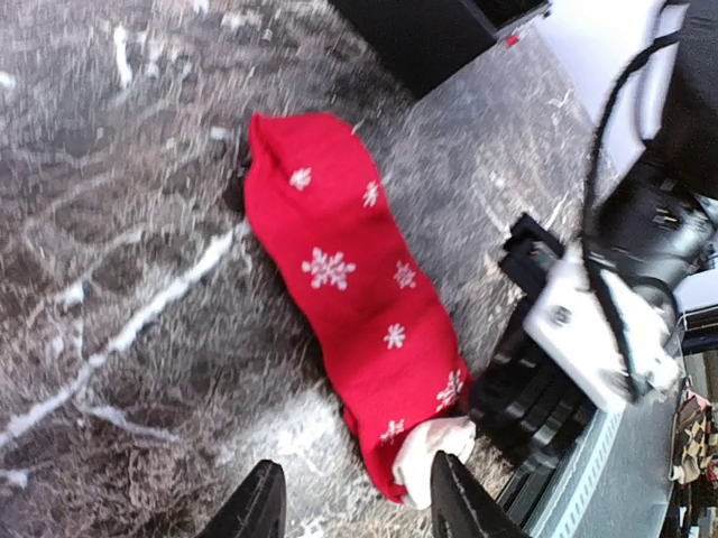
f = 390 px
Left/right offset of the red fabric at (315, 201) with respect to the end effector?

Left: 1.7 cm

How far must the jaws travel forward to reach the level of the red fabric at (315, 201)?

10.3 cm

